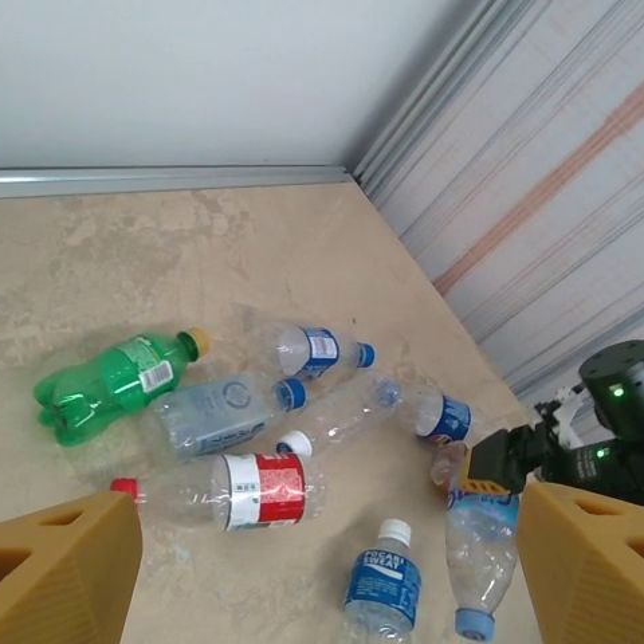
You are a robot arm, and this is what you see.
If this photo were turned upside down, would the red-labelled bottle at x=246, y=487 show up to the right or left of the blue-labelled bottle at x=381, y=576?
Right.
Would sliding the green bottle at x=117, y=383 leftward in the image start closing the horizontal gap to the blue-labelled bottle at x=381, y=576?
No.
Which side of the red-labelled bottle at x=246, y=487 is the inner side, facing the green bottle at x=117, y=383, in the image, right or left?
Left.
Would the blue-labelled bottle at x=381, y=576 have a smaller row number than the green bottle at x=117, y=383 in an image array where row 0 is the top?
No.
